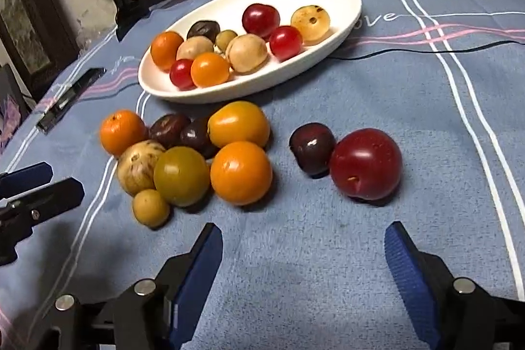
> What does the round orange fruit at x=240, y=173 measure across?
Around 3.6 centimetres
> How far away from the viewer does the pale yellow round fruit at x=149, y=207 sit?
Around 17.0 centimetres
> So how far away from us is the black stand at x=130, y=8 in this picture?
Around 54.5 centimetres
